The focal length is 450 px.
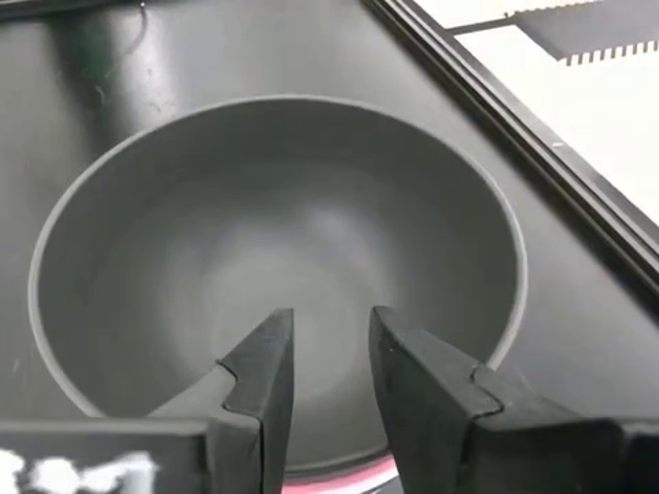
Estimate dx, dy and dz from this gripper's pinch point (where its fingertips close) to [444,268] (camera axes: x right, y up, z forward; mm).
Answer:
(42, 11, 59)

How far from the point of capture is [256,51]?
481 mm

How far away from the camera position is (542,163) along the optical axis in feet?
1.331

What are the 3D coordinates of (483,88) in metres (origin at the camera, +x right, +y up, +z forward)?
(0.149, 0.155, 0.449)

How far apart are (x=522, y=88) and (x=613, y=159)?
46.8 cm

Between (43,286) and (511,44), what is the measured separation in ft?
7.949

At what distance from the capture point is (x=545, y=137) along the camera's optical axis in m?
0.417

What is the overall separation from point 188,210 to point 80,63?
377 millimetres

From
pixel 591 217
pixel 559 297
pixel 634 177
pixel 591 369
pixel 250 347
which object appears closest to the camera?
pixel 250 347

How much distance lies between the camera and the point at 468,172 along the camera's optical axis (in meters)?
0.156

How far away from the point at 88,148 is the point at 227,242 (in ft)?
0.860

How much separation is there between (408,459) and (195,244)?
0.424 ft

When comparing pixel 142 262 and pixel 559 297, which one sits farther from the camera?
pixel 559 297

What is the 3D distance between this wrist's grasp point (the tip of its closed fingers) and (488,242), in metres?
0.070

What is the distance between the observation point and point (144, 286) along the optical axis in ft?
0.540

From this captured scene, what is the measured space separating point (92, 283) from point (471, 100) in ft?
1.339

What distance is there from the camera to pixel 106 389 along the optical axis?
0.122 meters

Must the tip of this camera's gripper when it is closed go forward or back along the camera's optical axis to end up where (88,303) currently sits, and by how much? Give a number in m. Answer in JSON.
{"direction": "forward", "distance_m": 0.027}

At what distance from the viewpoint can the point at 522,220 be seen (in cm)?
38.2

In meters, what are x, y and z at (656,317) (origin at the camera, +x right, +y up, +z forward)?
(0.232, -0.051, 0.338)

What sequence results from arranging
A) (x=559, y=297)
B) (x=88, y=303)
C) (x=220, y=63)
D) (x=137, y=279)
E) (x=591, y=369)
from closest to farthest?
(x=88, y=303) → (x=137, y=279) → (x=591, y=369) → (x=559, y=297) → (x=220, y=63)

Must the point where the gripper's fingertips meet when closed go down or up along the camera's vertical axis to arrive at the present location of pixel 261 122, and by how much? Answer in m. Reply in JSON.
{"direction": "up", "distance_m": 0.067}

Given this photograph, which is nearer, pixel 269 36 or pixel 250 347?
pixel 250 347

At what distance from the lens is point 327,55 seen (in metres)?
0.489

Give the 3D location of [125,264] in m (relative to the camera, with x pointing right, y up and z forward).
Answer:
(-0.075, -0.006, 0.156)

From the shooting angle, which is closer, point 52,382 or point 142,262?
point 142,262

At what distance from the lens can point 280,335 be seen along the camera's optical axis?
86mm
